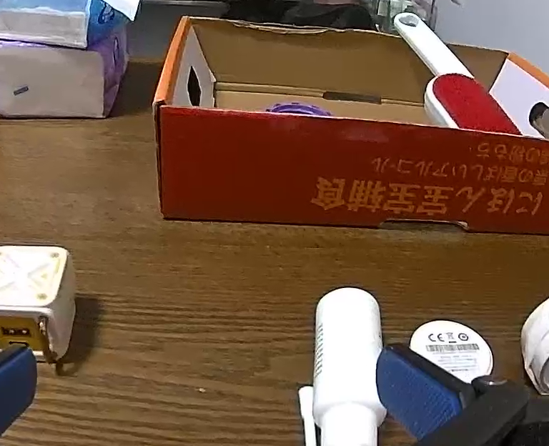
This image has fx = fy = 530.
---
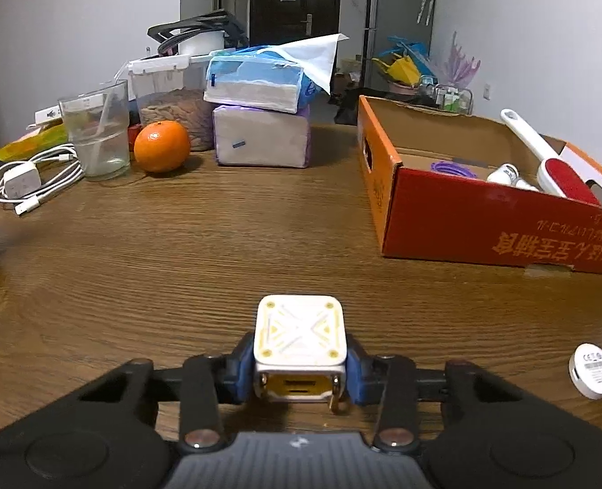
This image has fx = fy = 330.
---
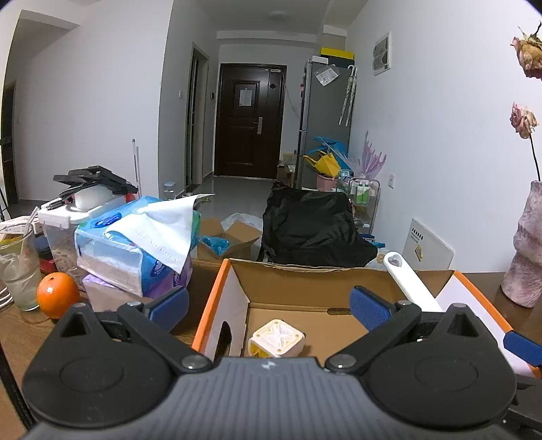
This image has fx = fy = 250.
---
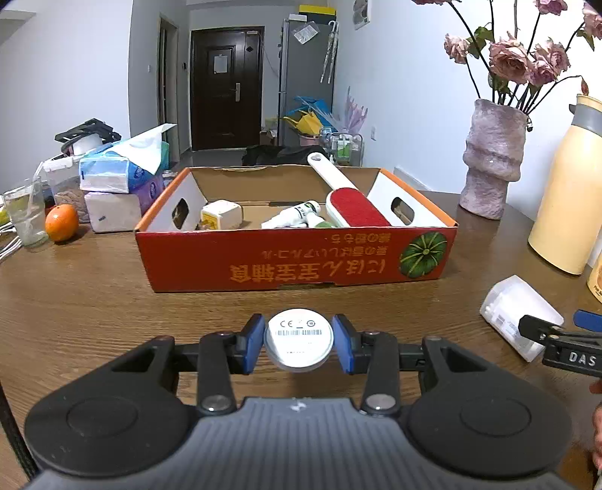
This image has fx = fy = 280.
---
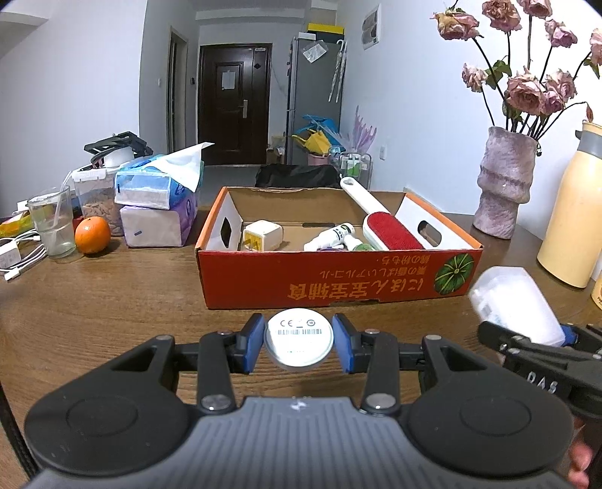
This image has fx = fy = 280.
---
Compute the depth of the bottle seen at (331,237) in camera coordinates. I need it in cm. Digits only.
40.2
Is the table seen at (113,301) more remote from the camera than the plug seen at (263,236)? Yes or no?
No.
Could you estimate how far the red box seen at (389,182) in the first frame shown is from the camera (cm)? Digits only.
30.2
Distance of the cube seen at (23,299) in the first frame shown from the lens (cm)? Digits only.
19.4
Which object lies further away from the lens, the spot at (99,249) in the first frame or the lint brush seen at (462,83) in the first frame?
lint brush seen at (462,83) in the first frame
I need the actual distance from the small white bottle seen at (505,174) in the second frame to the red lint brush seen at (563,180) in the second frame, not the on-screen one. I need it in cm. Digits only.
7.2
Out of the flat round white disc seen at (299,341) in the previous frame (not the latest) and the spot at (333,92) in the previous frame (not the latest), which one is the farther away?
spot at (333,92) in the previous frame (not the latest)
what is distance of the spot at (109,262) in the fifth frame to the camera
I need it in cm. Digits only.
34.8
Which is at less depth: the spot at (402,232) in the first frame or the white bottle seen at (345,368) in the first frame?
white bottle seen at (345,368) in the first frame
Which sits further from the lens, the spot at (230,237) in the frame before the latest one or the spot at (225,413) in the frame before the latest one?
spot at (230,237) in the frame before the latest one
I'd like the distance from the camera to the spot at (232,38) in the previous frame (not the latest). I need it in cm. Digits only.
341.8
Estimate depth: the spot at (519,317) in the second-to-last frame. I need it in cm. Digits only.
20.1
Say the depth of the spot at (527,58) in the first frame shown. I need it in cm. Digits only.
130.8
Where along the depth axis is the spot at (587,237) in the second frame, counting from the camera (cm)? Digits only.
20.3
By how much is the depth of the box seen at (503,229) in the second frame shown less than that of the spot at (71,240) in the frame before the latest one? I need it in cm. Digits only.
13.2
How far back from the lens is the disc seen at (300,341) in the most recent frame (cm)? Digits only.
12.8
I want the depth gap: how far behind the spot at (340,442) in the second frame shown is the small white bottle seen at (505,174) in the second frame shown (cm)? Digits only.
26.3
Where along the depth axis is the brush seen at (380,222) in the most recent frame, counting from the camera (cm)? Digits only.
38.5
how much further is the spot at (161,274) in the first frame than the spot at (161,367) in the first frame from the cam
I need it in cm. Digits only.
4.9
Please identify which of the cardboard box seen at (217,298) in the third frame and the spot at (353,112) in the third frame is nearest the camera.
cardboard box seen at (217,298) in the third frame
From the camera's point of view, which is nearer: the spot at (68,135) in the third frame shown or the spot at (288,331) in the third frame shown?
spot at (288,331) in the third frame shown
